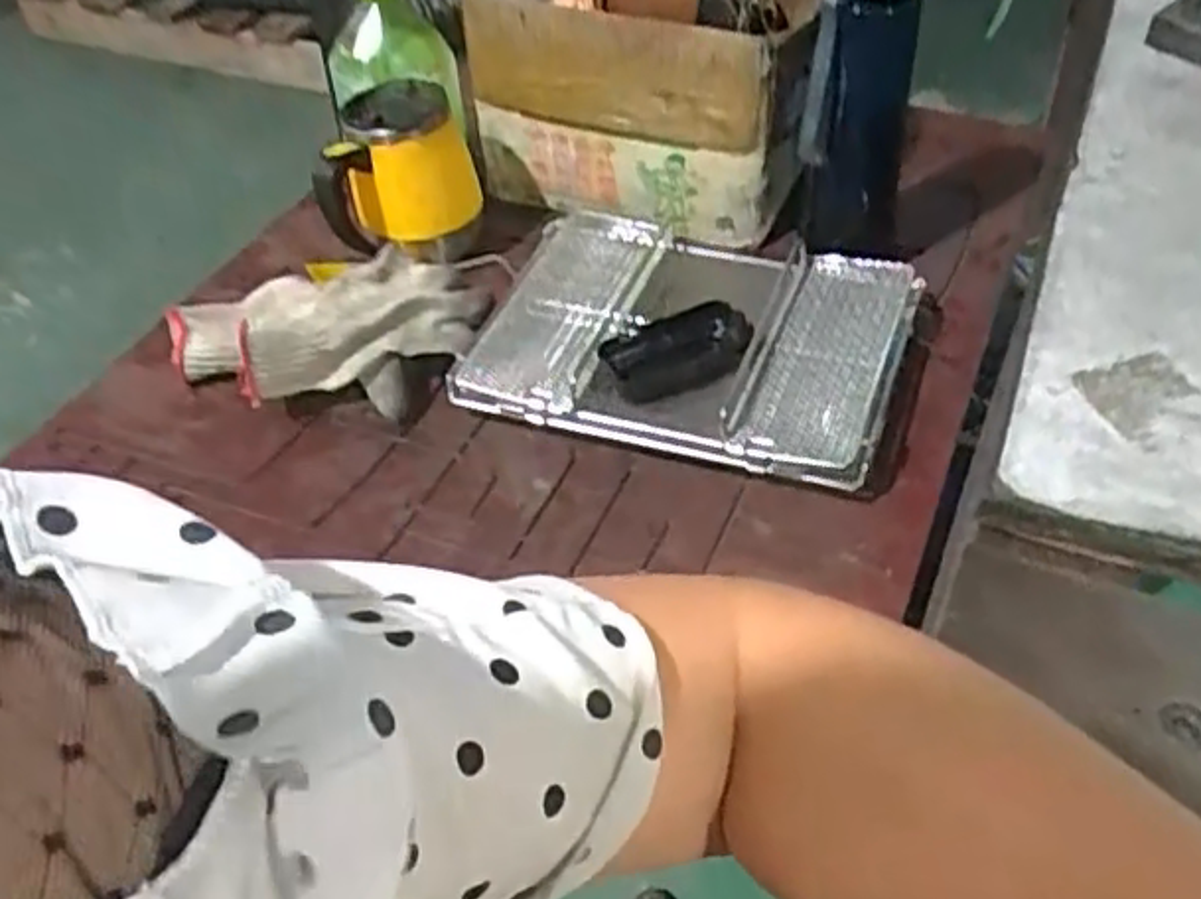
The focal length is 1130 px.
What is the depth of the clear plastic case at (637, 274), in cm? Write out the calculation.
Opposite edges: (494, 312), (896, 392)
Real size ≈ 31.5 cm
Apparent size = √((896 - 494)² + (392 - 312)²) = 410 px
Depth = focal length · real size / apparent size = 1130 · 31.5 / 410 = 86.8 cm
